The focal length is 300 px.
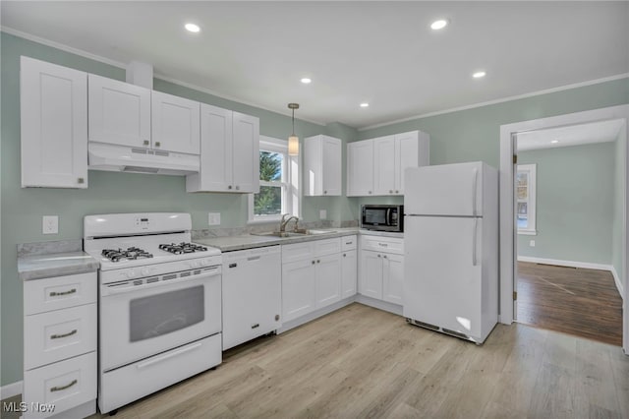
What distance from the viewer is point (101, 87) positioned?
220 cm

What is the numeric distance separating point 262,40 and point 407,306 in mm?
2908

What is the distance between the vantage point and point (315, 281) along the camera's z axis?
341 centimetres

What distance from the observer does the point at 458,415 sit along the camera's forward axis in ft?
6.30

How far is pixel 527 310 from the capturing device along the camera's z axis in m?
3.76

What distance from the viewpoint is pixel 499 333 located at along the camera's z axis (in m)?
3.10

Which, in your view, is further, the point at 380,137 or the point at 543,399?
the point at 380,137

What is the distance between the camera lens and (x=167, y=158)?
8.30 feet

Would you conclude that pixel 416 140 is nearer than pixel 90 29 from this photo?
No

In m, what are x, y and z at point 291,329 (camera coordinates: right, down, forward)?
(-0.24, 1.27, 3.20)

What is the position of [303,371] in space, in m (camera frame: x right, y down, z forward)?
(-0.09, 1.29, 2.42)

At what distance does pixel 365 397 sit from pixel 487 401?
82 cm

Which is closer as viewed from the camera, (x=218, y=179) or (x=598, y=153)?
(x=218, y=179)

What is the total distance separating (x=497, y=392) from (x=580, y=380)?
723 mm

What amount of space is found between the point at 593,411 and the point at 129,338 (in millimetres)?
3024

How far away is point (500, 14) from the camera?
1920 millimetres

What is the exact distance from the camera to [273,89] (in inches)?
126

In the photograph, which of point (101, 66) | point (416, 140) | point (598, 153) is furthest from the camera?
point (598, 153)

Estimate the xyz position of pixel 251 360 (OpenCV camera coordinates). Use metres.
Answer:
(-0.54, 1.28, 2.58)

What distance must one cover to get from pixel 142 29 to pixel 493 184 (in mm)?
3461

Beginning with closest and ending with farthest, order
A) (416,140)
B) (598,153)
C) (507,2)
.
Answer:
1. (507,2)
2. (416,140)
3. (598,153)

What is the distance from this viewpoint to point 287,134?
4.01 metres

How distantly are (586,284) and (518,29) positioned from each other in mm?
4704
